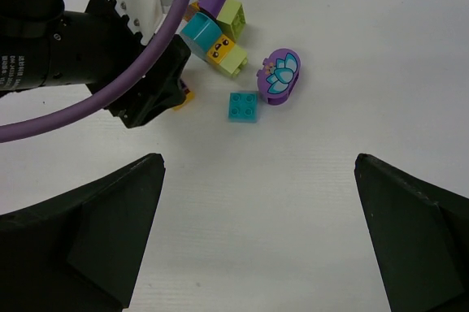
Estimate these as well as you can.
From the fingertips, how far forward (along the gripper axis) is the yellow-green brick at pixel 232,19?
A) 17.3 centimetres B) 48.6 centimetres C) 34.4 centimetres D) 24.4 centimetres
D)

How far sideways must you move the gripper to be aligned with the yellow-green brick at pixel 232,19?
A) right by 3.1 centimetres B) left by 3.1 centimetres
B)

